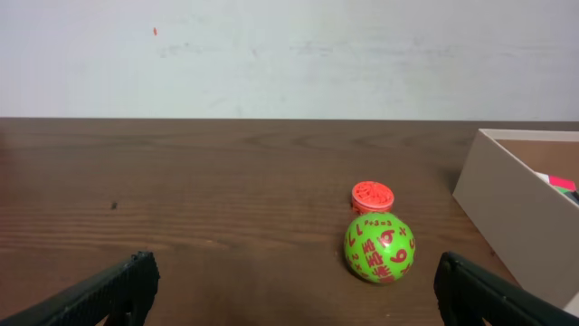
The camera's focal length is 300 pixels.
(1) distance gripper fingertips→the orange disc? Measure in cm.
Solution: The straight-line distance between the gripper tips and the orange disc is 29.1 cm.
